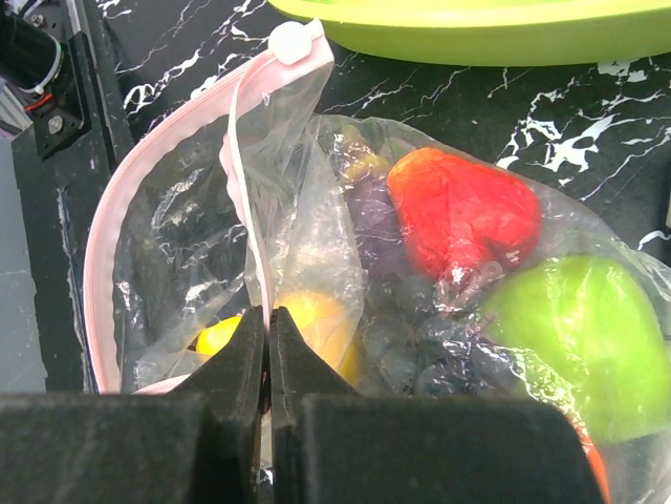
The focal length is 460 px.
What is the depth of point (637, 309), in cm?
16.1
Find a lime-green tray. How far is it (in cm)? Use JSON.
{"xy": [453, 32], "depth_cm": 21.3}
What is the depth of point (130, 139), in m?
0.411
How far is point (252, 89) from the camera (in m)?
0.163
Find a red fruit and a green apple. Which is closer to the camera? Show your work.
Red fruit: pixel (468, 212), depth ~ 19.1 cm
Green apple: pixel (570, 312), depth ~ 16.3 cm
Comparison: 16.3 < 19.1
Closer to the camera: green apple
